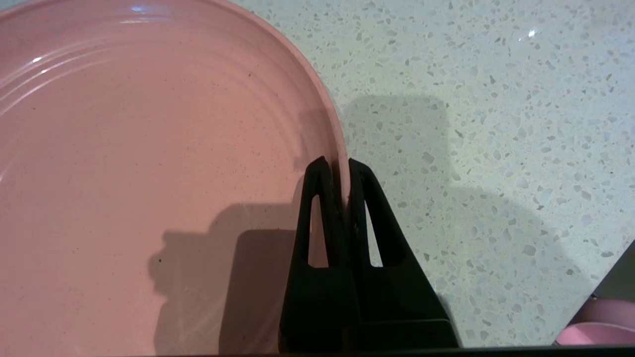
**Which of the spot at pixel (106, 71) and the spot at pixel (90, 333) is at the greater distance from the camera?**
The spot at pixel (106, 71)

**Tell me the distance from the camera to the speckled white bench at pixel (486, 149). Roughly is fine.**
140 millimeters

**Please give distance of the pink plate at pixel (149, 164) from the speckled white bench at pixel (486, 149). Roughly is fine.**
148 millimeters

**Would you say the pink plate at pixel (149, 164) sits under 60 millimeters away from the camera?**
No

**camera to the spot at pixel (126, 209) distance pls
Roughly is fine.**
137 millimeters

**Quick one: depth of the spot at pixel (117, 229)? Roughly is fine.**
135 millimeters

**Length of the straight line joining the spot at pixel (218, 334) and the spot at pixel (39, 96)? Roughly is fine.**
139 millimeters

